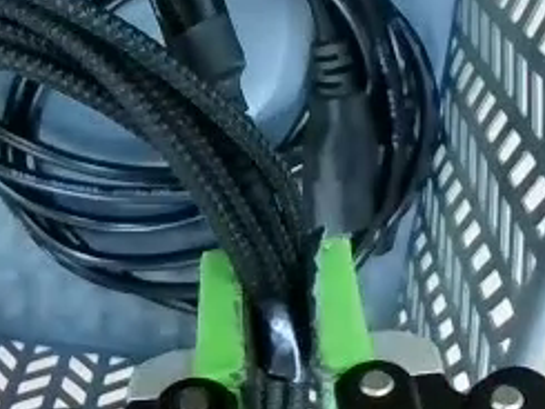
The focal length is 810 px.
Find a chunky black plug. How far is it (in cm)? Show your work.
Pixel: (341, 138)
Edges: (305, 136), (374, 136)
Span in the image = 374 − 305 = 69 px
Physical span ≈ 2.2 cm
Distance from the camera = focal length × physical span / span in the image = 810 × 2.2 / 69 = 25.8 cm
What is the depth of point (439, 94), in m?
0.265
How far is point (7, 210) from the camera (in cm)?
30.1
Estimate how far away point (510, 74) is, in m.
0.199
